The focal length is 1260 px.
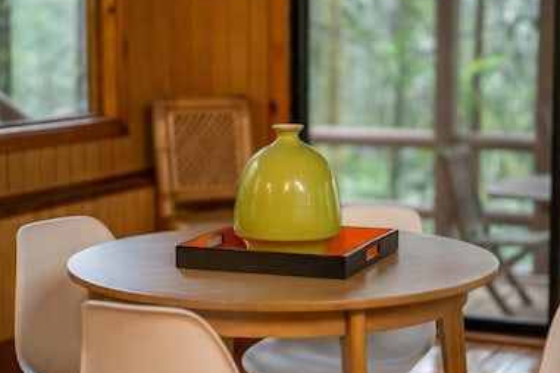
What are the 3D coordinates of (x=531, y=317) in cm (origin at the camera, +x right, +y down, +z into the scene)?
(102, 54, 510)

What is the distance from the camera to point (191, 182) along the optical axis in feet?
16.7

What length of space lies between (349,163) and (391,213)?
191 cm

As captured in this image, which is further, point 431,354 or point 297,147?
point 431,354

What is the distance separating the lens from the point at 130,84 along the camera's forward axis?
5.04 meters

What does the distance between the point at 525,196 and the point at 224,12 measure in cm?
149

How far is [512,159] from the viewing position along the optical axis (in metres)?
5.11

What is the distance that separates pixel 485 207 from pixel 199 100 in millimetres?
1260

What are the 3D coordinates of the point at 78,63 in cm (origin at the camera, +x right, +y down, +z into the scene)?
(-78, -47, 491)

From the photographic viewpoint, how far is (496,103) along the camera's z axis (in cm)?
512

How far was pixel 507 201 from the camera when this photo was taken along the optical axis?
5.14m

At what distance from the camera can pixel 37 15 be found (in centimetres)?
471

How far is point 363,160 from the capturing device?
5.44 meters

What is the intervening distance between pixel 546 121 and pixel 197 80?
1479 mm

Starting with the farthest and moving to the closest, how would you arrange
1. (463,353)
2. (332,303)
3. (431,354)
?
(431,354) > (463,353) > (332,303)

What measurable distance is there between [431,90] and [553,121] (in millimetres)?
549

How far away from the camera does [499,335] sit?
5114mm

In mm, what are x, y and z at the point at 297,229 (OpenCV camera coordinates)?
(40, 98, 2835)

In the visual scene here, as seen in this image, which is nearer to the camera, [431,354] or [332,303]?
[332,303]

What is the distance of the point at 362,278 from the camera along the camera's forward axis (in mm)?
2761

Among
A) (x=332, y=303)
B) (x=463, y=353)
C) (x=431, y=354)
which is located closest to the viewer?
(x=332, y=303)

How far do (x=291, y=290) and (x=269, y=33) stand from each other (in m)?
2.87
